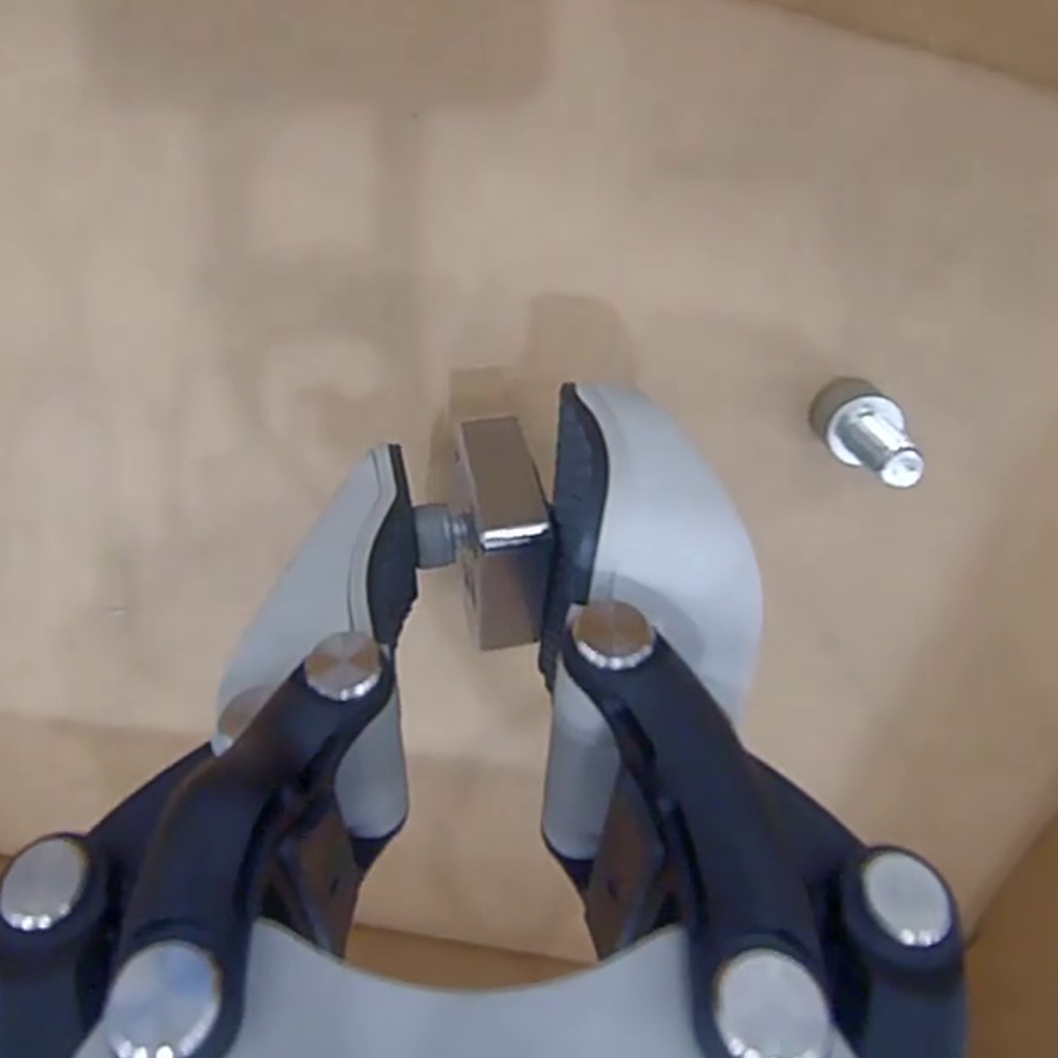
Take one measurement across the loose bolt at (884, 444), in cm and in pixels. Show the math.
Actual size ≈ 2.0 cm
Opposite edges: (818, 395), (921, 472)
Size in the image = √((921 - 818)² + (472 - 395)²) = 129 px
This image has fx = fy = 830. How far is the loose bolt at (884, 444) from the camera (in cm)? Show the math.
Distance from the camera = focal length · actual size / size in the image = 830 · 2.0 / 129 = 12.9 cm
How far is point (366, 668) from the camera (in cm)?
8.7
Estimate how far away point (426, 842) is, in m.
0.175
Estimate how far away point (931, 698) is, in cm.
16.0
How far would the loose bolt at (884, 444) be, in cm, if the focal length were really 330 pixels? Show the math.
Distance from the camera = focal length · actual size / size in the image = 330 · 2.0 / 129 = 5.1 cm
